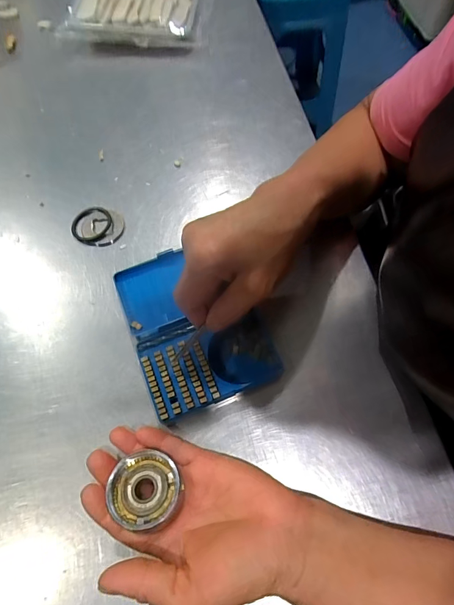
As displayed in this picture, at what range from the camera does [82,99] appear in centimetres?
46.8

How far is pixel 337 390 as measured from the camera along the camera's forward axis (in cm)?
30.7

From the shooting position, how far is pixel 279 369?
31.0 centimetres

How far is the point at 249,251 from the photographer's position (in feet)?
0.77

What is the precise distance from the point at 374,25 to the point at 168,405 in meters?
1.79

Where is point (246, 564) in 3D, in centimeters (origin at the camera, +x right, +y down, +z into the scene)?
(1.1, 14.4, 20.6)

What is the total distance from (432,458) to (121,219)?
0.35m

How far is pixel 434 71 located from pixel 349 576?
0.34 meters

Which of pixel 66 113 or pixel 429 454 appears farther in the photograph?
pixel 66 113

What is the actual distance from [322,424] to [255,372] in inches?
2.63

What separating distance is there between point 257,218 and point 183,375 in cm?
13.4

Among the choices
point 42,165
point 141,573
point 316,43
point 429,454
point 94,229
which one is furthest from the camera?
point 316,43

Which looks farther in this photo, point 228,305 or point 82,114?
point 82,114

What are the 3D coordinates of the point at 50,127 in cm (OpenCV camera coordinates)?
(-21.2, -21.0, 45.1)

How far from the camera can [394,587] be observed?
8.27 inches

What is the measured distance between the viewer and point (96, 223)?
378 millimetres

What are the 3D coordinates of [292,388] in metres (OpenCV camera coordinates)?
(0.054, 0.070, 0.306)

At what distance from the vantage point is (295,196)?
0.833 ft

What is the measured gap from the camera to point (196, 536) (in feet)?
0.76

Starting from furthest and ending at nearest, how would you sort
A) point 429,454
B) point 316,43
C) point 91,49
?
point 316,43, point 91,49, point 429,454

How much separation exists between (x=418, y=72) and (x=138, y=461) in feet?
1.17

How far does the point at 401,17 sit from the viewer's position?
59.62 inches

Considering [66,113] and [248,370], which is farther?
[66,113]
